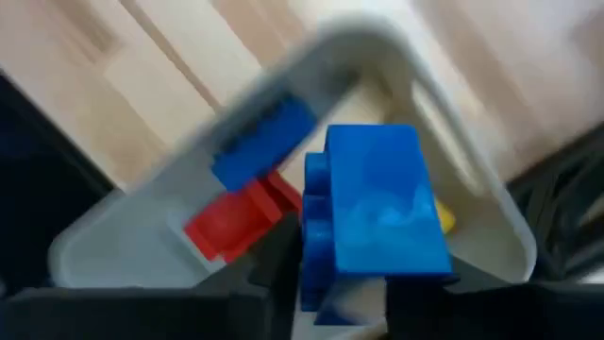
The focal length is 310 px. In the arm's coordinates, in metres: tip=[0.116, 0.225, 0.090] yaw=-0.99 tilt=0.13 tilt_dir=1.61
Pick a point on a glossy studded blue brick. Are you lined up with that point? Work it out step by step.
Glossy studded blue brick: at (373, 203)
Spot straight below the gripper: (337, 223)
Gap right in the image ~ 0.008 m
Gap up in the image ~ 0.025 m
Image right, in the arm's axes = (cos(yaw), sin(yaw)) = (cos(-0.99), sin(-0.99)) = (0.549, -0.836)
Image up, in the arm's axes = (-sin(yaw), cos(yaw)) = (0.836, 0.549)
Move = gap right * image right + gap up * image up = 0.008 * (0.549, -0.836) + 0.025 * (0.836, 0.549) = (0.025, 0.007) m
Target = tip + move = (0.116, 0.225) + (0.025, 0.007) = (0.141, 0.232) m
Length of the move = sqrt(0.025**2 + 0.007**2) = 0.026 m
Lined up (within 0.02 m)? 0.026 >= 0.02, so no
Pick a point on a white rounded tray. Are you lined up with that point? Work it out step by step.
White rounded tray: at (472, 179)
Spot straight below the gripper: (337, 223)
Gap right in the image ~ 0.087 m
Gap up in the image ~ -0.014 m, ignoring height (the point only appears above the landing spot because of the viewpoint)
Image right, in the arm's axes = (cos(yaw), sin(yaw)) = (cos(-0.99), sin(-0.99)) = (0.549, -0.836)
Image up, in the arm's axes = (-sin(yaw), cos(yaw)) = (0.836, 0.549)
Move = gap right * image right + gap up * image up = 0.087 * (0.549, -0.836) + (-0.014) * (0.836, 0.549) = (0.036, -0.080) m
Target = tip + move = (0.116, 0.225) + (0.036, -0.080) = (0.152, 0.145) m
Length of the move = sqrt(0.036**2 + (-0.080)**2) = 0.088 m
Lined up (within 0.02 m)? 0.088 >= 0.02, so no
